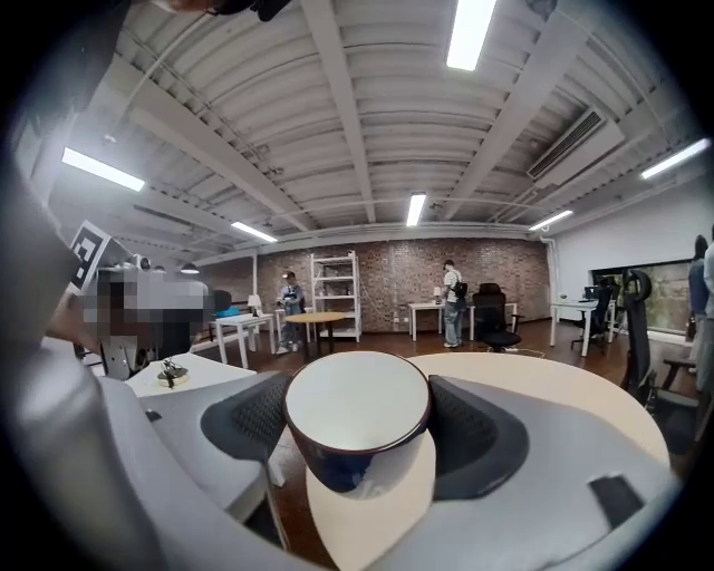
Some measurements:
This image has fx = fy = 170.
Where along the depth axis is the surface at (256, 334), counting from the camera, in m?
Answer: 4.61 m
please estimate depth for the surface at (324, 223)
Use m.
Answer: 4.52 m
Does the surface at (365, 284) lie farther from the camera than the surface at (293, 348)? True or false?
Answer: true
